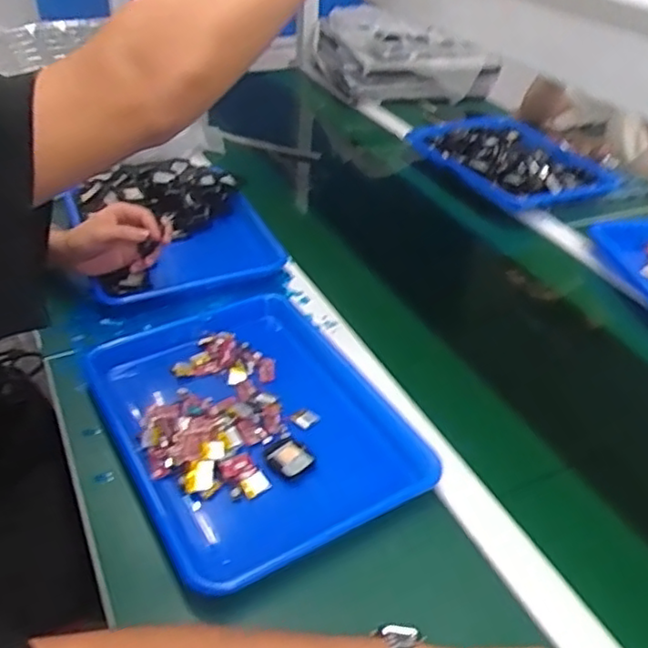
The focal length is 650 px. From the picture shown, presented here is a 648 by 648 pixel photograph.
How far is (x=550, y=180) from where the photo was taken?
1035 mm

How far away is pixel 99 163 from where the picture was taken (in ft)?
1.531

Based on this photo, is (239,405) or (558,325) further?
(558,325)

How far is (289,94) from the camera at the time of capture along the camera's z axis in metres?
1.538

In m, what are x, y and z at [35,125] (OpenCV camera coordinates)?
(-0.187, -0.129, 0.422)

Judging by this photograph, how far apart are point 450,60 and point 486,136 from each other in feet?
1.015

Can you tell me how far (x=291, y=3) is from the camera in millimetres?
480

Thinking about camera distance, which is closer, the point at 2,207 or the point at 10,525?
the point at 2,207

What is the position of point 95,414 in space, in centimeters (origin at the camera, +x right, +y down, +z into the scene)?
(-23.0, 9.1, 65.2)

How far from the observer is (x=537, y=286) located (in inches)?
50.03

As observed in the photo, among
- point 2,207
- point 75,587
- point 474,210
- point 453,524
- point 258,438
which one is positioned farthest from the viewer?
point 474,210

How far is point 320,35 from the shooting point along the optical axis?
1.482m

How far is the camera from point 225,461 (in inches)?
23.40

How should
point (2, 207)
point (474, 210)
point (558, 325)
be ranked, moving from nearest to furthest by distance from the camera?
1. point (2, 207)
2. point (474, 210)
3. point (558, 325)

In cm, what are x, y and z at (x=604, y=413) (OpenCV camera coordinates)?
(56.6, 18.1, 131.1)

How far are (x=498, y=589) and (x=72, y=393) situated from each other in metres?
0.454

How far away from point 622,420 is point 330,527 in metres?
0.943

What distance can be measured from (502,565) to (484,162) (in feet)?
2.333

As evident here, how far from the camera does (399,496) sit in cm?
55.7

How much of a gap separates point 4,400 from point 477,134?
2.840 ft

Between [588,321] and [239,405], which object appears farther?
[588,321]

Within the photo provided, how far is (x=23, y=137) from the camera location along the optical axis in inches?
16.87

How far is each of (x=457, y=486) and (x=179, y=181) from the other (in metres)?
0.605
